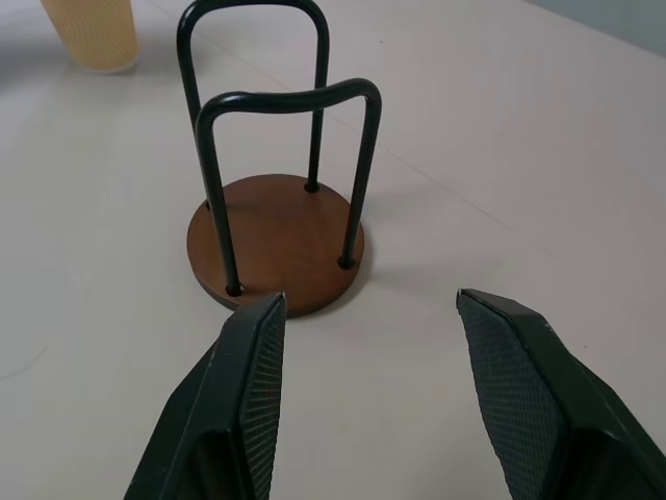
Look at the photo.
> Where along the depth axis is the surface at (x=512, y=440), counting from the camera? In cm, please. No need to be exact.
7
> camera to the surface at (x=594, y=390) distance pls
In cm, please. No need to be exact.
6
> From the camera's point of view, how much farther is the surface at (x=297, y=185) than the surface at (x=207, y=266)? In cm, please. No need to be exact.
5
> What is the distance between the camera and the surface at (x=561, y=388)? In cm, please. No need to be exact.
6
